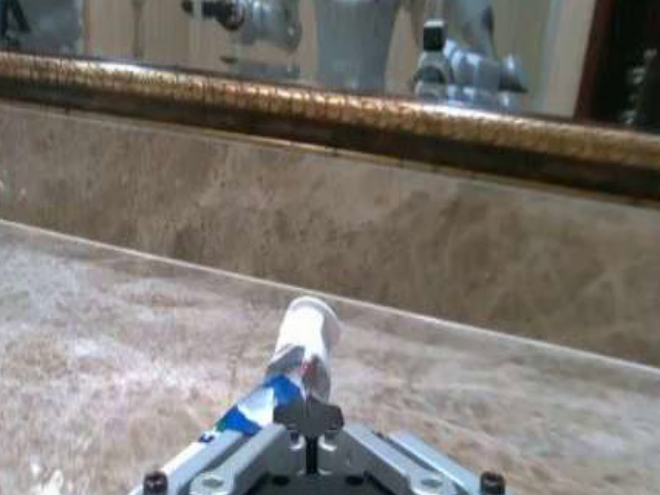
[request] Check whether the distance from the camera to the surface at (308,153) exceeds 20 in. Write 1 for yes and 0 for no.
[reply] 0
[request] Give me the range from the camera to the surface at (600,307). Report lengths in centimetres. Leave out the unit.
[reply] 26.6
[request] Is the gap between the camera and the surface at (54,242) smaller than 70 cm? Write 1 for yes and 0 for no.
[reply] 1
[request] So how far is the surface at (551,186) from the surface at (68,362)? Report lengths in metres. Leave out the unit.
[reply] 0.242
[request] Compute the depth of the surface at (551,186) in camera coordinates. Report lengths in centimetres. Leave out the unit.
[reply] 26.6
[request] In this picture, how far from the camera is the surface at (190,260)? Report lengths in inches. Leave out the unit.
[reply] 11.9
